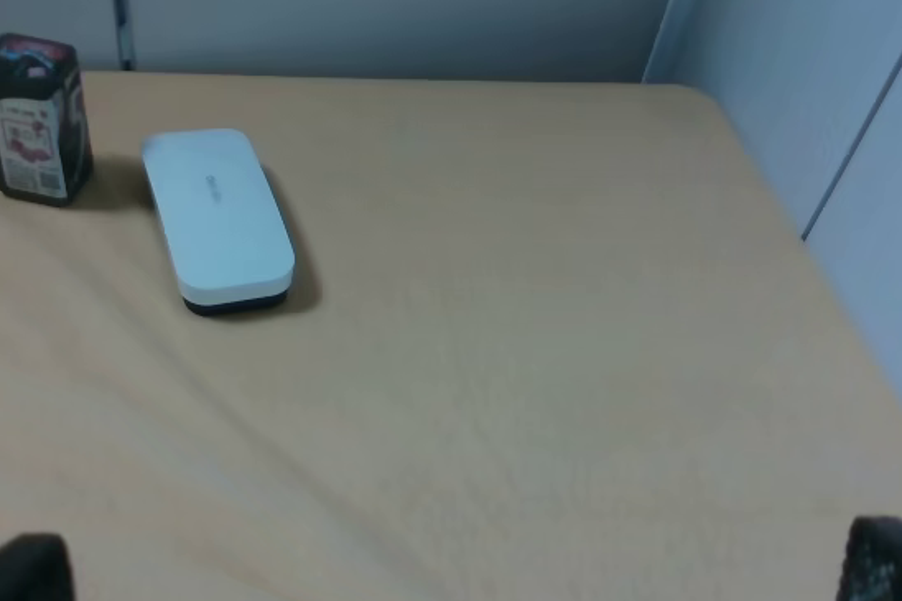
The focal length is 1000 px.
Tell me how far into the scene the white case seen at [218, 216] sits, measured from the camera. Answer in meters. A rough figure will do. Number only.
0.53
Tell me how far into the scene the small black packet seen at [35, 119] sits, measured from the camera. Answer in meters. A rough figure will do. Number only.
0.52
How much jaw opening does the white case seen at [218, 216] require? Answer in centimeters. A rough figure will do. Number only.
6
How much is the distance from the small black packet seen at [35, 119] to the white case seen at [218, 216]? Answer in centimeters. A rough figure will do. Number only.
10
